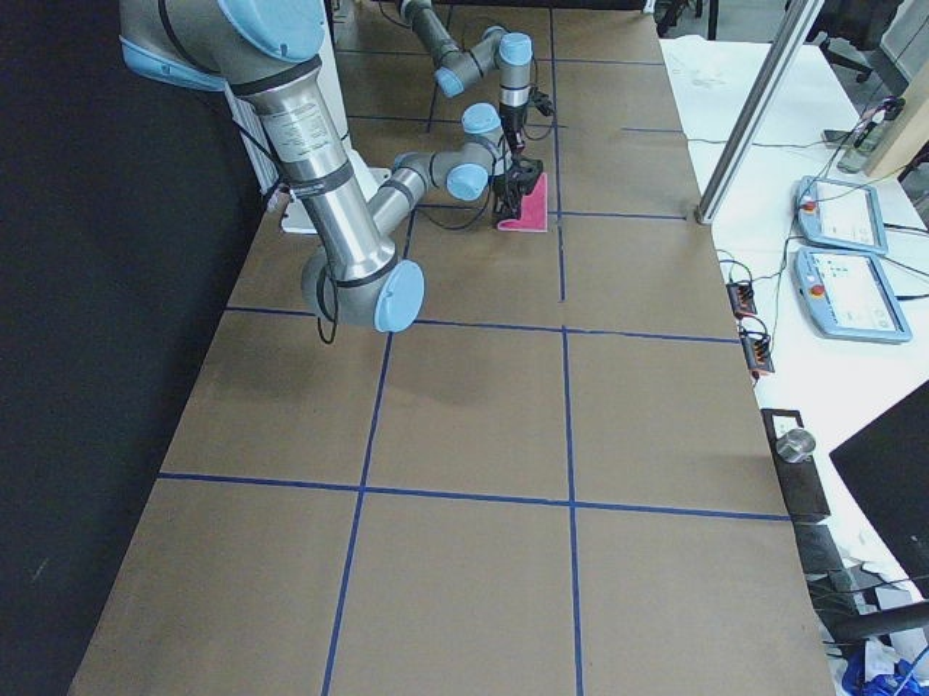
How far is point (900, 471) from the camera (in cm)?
85.9
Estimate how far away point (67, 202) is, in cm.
84.3
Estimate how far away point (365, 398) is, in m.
1.135
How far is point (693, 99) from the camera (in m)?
1.974
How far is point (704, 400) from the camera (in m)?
1.134
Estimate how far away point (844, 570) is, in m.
1.020
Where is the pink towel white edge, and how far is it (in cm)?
(534, 218), 144.6 cm
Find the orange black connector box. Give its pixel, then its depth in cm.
(741, 293), 138.0 cm
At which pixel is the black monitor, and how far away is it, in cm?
(886, 466), 88.2 cm
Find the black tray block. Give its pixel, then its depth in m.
(800, 485), 1.066 m
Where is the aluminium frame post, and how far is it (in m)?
(793, 26), 1.025 m
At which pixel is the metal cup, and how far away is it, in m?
(793, 445), 1.081 m
